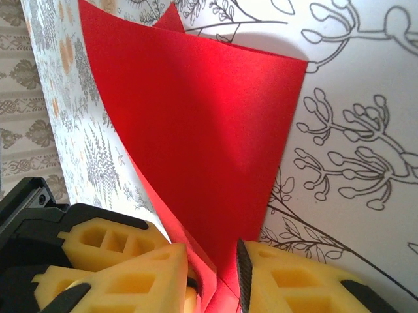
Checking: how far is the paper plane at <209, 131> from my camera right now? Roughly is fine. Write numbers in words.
ten centimetres
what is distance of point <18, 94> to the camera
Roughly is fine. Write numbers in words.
sixty centimetres
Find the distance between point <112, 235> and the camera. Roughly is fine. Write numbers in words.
twelve centimetres
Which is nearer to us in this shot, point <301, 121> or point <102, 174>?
point <301, 121>
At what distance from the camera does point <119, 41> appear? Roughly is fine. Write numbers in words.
twelve centimetres
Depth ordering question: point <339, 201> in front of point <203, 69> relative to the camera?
yes
